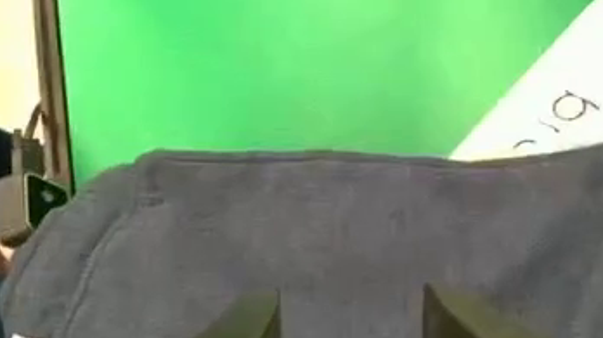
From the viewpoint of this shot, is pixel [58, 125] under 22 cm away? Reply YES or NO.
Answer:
NO
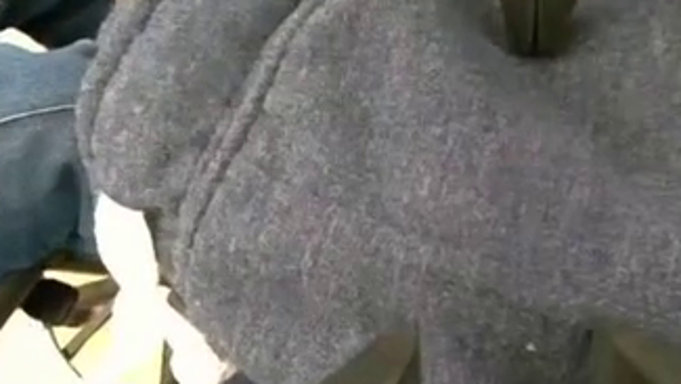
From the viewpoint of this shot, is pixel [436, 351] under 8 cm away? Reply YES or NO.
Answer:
NO
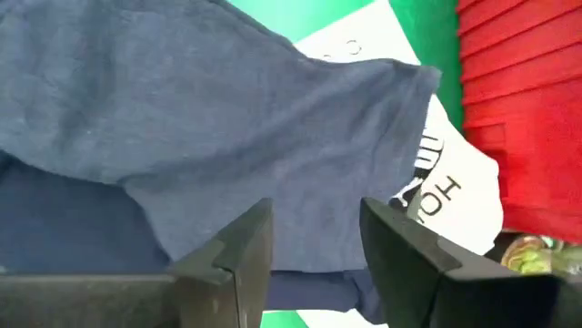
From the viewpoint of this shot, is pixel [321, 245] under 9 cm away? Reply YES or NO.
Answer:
NO
